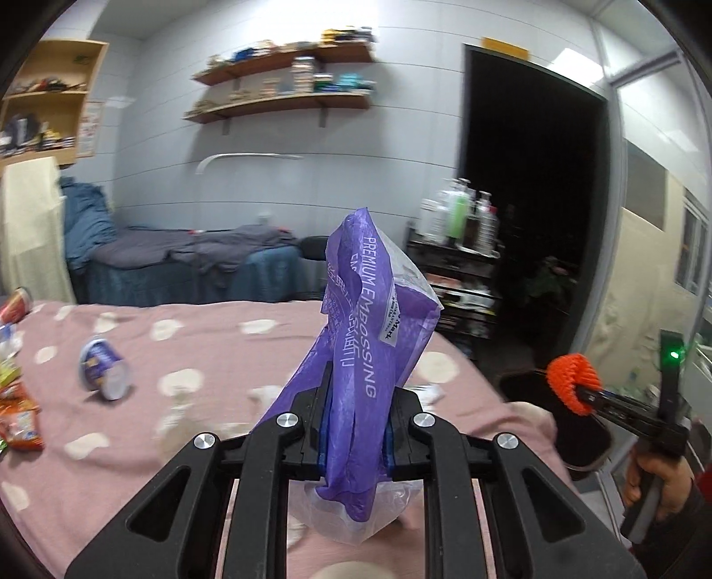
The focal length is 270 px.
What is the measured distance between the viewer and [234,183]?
1497mm

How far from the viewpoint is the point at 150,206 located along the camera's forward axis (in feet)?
5.583

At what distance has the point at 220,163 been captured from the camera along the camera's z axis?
147.0cm

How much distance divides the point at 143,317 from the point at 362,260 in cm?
60.4

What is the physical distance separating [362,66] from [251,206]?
107.1 centimetres

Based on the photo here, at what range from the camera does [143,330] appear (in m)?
0.433

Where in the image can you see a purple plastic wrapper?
(372,321)

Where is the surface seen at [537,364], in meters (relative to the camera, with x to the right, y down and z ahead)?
(1.495, 0.542, 1.864)

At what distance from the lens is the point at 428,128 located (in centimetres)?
117.8

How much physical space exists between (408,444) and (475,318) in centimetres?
83.0

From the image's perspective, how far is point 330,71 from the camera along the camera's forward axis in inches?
45.35

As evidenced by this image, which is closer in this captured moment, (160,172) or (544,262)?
(160,172)

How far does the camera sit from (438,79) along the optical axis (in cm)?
106.3

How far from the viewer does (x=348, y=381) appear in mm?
84

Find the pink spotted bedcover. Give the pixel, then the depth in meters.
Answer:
(214, 339), 0.431 meters

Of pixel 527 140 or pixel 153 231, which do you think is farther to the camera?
pixel 153 231

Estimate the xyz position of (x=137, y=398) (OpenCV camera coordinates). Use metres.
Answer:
(-0.310, 0.141, 0.274)

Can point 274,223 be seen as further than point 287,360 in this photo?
Yes

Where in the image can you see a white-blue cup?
[105, 368]

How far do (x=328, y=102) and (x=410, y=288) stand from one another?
57.83 inches

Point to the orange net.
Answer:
[572, 379]
